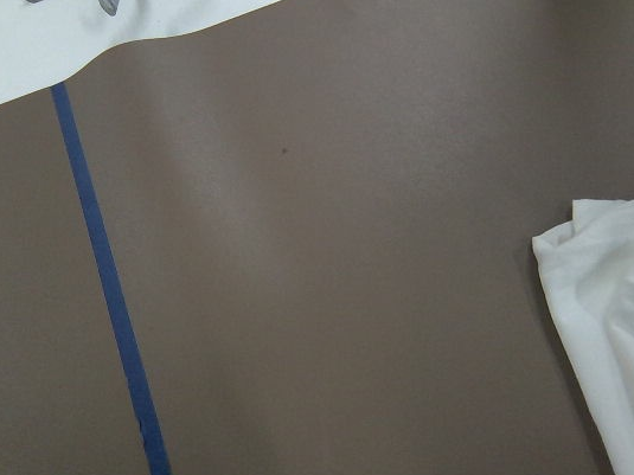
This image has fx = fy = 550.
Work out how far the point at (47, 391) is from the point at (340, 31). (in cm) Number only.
28.3

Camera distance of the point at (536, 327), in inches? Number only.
11.0

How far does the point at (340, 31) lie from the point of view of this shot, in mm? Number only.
373

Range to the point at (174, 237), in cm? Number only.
31.8

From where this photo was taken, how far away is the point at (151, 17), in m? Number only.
0.540

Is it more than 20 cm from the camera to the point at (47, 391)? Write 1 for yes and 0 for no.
1

